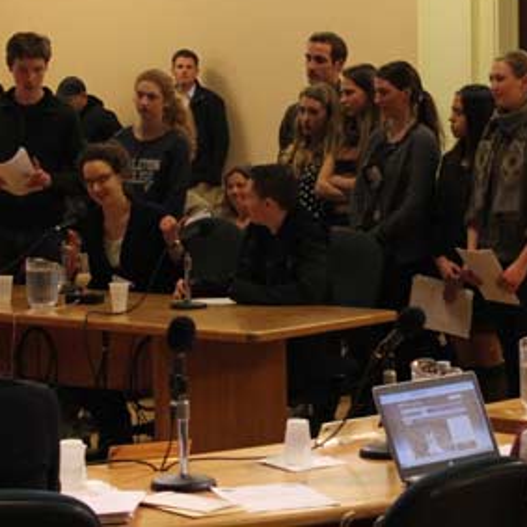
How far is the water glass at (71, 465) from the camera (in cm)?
395.9
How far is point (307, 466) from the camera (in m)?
4.25
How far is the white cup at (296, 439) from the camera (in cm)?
423.0
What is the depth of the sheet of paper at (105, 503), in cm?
381.8
